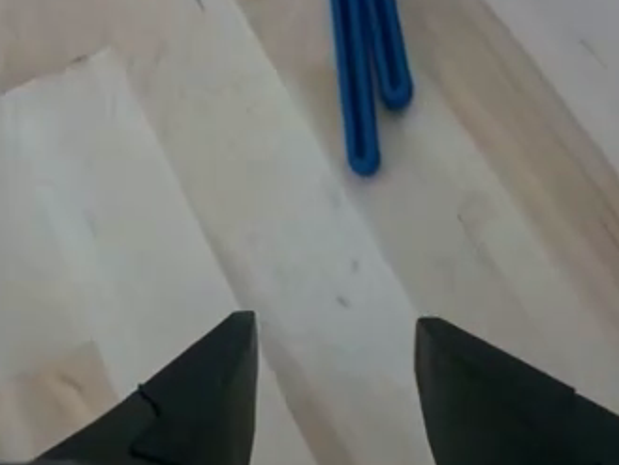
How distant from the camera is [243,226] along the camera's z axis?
193 millimetres

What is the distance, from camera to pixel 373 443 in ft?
0.569

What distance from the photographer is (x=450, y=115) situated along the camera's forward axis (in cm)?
20.4

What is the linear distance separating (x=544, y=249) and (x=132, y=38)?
0.511ft

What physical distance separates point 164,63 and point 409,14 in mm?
88

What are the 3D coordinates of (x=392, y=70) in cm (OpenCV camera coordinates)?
(2.7, -5.3, 20.1)

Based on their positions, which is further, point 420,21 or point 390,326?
point 420,21

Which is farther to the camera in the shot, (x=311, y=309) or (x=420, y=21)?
(x=420, y=21)

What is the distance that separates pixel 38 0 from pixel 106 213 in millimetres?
89

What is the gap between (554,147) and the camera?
0.659 feet

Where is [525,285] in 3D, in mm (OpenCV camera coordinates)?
(65, 16, 187)

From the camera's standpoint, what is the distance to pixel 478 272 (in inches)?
7.42

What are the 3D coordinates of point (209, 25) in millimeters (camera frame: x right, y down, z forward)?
(-36, -74, 215)

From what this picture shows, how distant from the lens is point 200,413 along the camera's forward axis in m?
0.068

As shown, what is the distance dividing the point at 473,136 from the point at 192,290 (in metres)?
0.103

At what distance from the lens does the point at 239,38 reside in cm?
21.3

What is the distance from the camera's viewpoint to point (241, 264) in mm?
189

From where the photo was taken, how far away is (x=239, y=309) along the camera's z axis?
7.28 inches

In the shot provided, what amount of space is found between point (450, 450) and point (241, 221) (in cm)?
11.7

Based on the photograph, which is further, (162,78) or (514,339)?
(162,78)

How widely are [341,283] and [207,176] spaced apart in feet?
0.183
